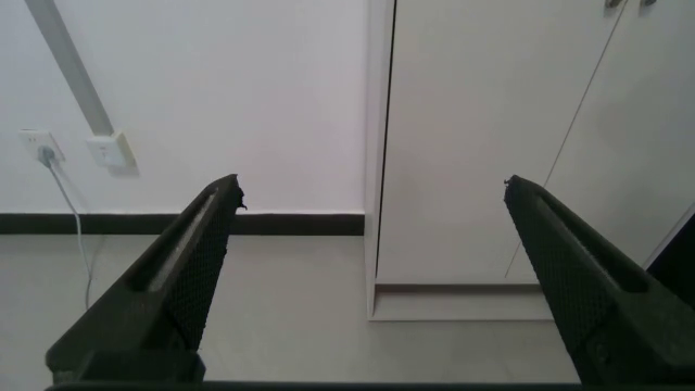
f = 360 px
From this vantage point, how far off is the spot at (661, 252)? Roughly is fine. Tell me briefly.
Maybe 54 cm.
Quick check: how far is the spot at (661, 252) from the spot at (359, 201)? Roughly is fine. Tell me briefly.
They're about 54 cm apart.
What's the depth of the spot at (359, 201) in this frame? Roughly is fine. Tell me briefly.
Somewhere near 80 cm.
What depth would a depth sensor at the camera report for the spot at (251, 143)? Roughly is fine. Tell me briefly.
Somewhere near 71 cm.
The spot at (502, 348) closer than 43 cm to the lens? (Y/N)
N
